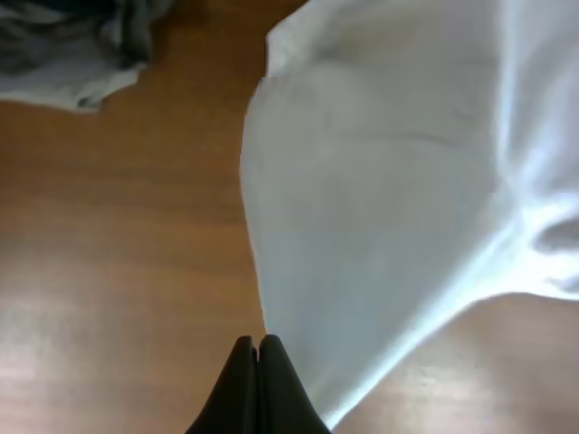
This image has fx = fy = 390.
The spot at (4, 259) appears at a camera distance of 13.4 inches.
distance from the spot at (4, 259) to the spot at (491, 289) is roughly 18.0 inches
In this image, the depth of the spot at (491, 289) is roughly 15.2 inches.
